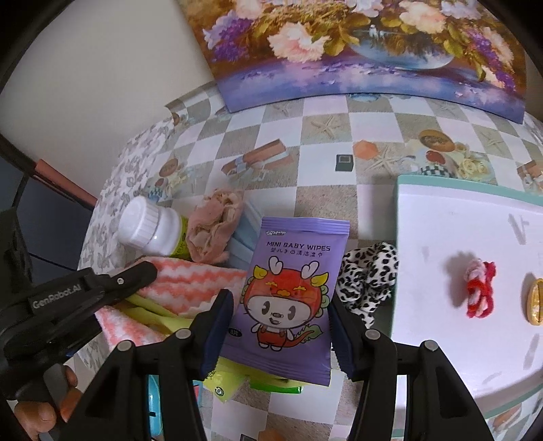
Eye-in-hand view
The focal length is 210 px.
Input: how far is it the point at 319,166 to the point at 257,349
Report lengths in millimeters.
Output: 203 mm
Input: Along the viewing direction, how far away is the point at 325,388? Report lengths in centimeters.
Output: 15.1 cm
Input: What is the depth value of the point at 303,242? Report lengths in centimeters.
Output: 12.9 cm
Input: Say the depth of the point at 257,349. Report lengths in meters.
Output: 0.093 m
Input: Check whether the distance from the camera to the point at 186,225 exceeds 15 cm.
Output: yep
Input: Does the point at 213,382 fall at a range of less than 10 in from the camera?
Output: yep
